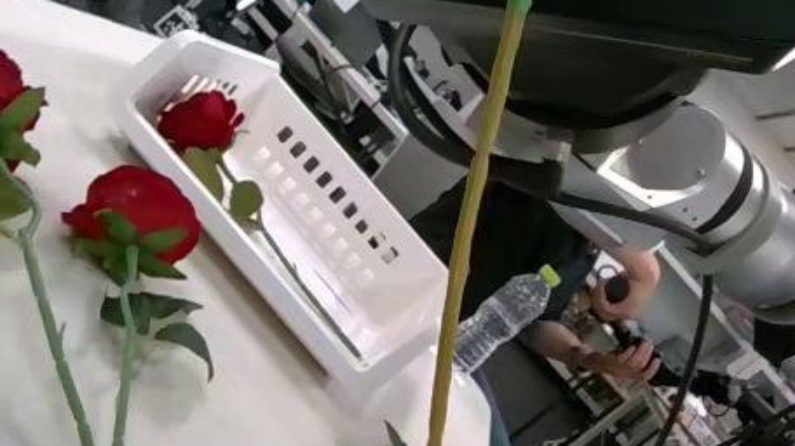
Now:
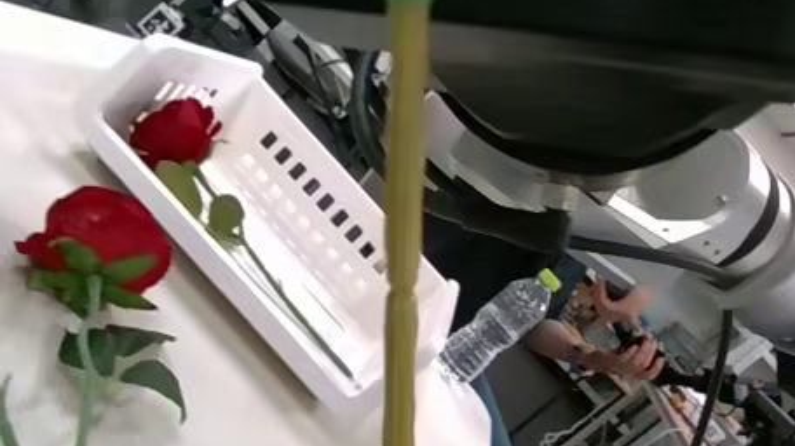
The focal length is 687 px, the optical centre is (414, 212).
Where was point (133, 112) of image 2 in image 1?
[161, 102]
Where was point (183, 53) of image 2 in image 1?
[209, 48]
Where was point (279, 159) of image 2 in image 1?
[294, 153]
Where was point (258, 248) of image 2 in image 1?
[275, 233]
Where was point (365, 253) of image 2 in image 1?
[373, 244]
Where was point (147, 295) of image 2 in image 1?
[178, 265]
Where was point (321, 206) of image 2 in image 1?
[333, 198]
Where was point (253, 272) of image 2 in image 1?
[270, 255]
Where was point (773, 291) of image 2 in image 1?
[747, 258]
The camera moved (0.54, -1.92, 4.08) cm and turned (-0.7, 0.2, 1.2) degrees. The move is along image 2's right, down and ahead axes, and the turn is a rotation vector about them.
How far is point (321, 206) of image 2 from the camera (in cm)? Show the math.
In image 1: (333, 198)
Lens distortion: small
With the camera's turn undone = (333, 198) rotated by (0.7, -0.2, -1.2) degrees = (330, 191)
Shift in y = 191 - 206 = -15 px
Pixels from centre = 191 - 212 = -21 px
Depth = (focal length * move down - pixels from centre * move ahead) / shift = (687 * (-1.92) - (-21) * 4.08) / (-15) = (-1319.04 - (-85.68)) / (-15) = -1233.36 / (-15) = 82.2 cm
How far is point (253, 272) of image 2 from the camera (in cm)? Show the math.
In image 1: (270, 255)
Lens distortion: small
With the camera's turn undone = (270, 255) rotated by (0.7, -0.2, -1.2) degrees = (268, 250)
Shift in y = 250 - 272 = -22 px
Pixels from centre = 250 - 212 = 38 px
Depth = (focal length * move down - pixels from centre * move ahead) / shift = (687 * (-1.92) - 38 * 4.08) / (-22) = (-1319.04 - 155.04) / (-22) = -1474.08 / (-22) = 67.0 cm
